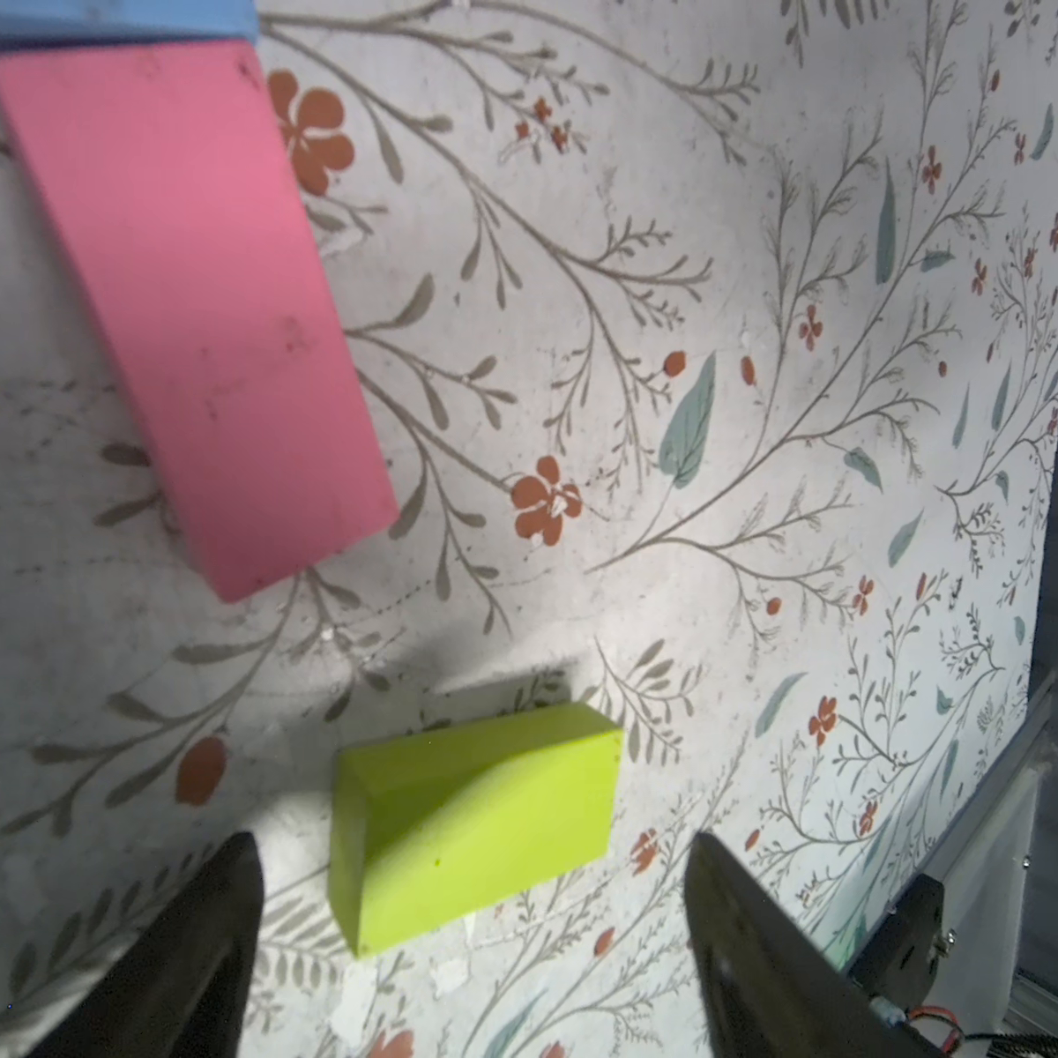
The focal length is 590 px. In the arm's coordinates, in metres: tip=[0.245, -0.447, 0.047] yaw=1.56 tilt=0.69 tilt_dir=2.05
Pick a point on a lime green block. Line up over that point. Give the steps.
Lime green block: at (468, 813)
Going straight down, the gripper lands at: (431, 824)
Offset right in the image ≈ 0.008 m
Offset up in the image ≈ -0.001 m
Image right, in the arm's axes = (cos(yaw), sin(yaw)) = (cos(1.56), sin(1.56)) = (0.011, 1.000)
Image up, in the arm's axes = (-sin(yaw), cos(yaw)) = (-1.000, 0.011)
Move = offset right × image right + offset up × image up = 0.008 × (0.011, 1.000) + (-0.001) × (-1.000, 0.011) = (0.001, 0.008) m
New position = tip + move = (0.245, -0.447) + (0.001, 0.008) = (0.246, -0.439) m
Length of the move = √(0.001² + 0.008²) = 0.008 m
Lined up before the move (within 0.02 m)? 0.008 < 0.02, so yes
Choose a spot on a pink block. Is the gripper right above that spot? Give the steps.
Pink block: at (145, 130)
Going straight down, the gripper lands at: (431, 824)
Offset right in the image ≈ -0.037 m
Offset up in the image ≈ 0.096 m
Image right, in the arm's axes = (cos(yaw), sin(yaw)) = (cos(1.56), sin(1.56)) = (0.011, 1.000)
Image up, in the arm's axes = (-sin(yaw), cos(yaw)) = (-1.000, 0.011)
Move = offset right × image right + offset up × image up = -0.037 × (0.011, 1.000) + 0.096 × (-1.000, 0.011) = (-0.096, -0.036) m
New position = tip + move = (0.245, -0.447) + (-0.096, -0.036) = (0.149, -0.483) m
Length of the move = √((-0.096)² + (-0.036)²) = 0.103 m
Lined up (within 0.02 m)? 0.103 ≥ 0.02, so no
